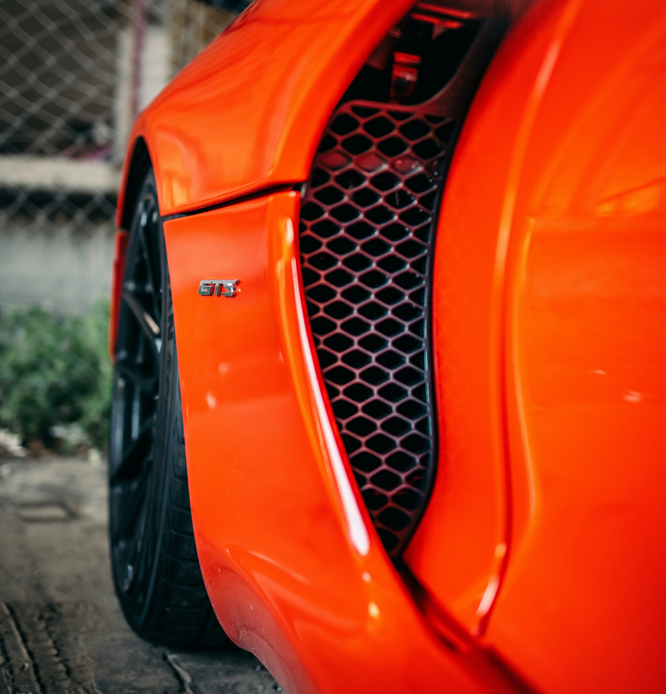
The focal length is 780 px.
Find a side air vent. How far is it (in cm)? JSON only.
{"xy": [383, 267], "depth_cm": 91.8}
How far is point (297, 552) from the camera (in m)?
0.823
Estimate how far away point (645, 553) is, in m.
0.746
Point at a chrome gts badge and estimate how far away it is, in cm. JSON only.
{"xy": [217, 287], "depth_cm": 93.4}
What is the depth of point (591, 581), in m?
0.749
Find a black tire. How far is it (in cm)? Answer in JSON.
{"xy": [151, 454], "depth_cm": 127.3}
